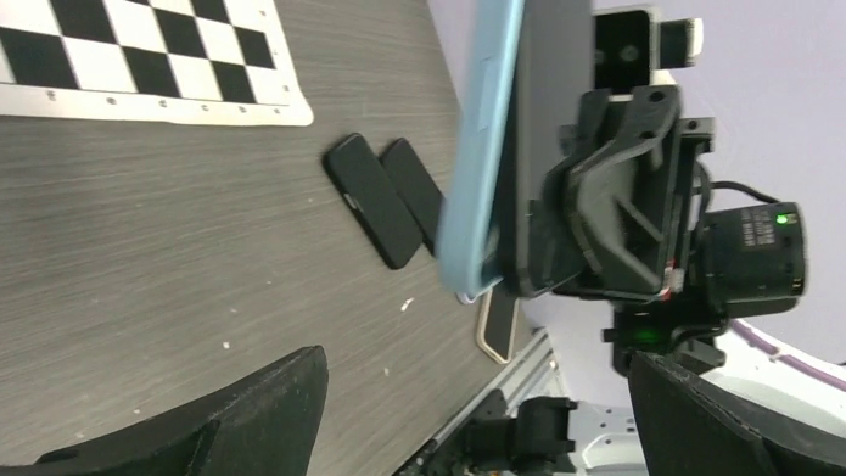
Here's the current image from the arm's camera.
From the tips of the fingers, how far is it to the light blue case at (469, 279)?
2.2 cm.
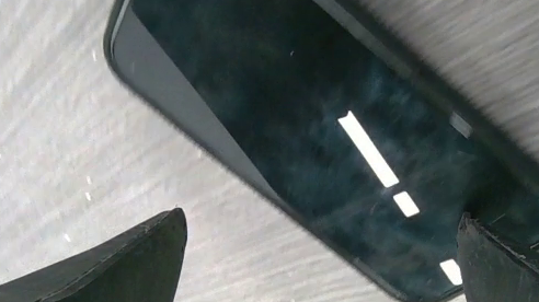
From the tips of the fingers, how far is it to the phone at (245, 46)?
6.0 cm.
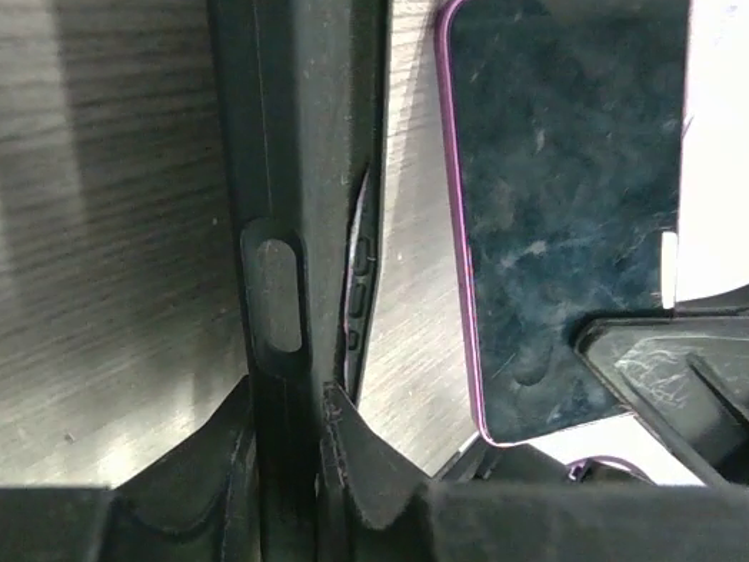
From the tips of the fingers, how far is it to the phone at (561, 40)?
12.3 cm.
